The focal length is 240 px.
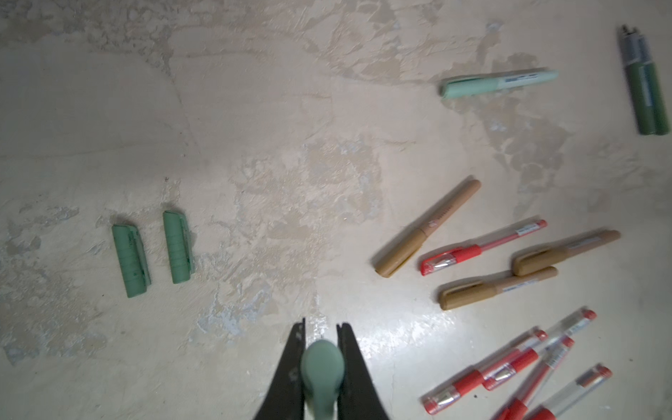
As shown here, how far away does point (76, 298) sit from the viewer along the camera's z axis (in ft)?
0.626

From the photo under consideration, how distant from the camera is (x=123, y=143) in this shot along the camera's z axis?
196mm

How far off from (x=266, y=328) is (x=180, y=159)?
16.3 cm

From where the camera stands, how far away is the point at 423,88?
24.9cm

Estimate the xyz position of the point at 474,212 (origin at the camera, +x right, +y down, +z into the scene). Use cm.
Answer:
(14.5, 0.2, 26.2)

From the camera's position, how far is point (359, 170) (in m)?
0.237

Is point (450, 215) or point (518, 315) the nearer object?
point (450, 215)

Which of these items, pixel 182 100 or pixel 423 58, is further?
pixel 423 58

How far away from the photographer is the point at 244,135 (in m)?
0.215

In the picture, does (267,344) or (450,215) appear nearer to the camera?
(267,344)

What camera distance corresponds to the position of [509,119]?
0.884 feet

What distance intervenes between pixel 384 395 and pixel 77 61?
40.0 centimetres

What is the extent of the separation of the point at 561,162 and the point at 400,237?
20.7 centimetres

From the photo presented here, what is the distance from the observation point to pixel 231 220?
0.701ft

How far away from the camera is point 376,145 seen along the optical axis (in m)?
0.240

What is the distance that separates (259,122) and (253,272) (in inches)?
5.15

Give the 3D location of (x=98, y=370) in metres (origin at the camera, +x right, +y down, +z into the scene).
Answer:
(-0.201, 0.127, 0.195)

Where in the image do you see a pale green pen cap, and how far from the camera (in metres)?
[322, 365], 0.071 metres
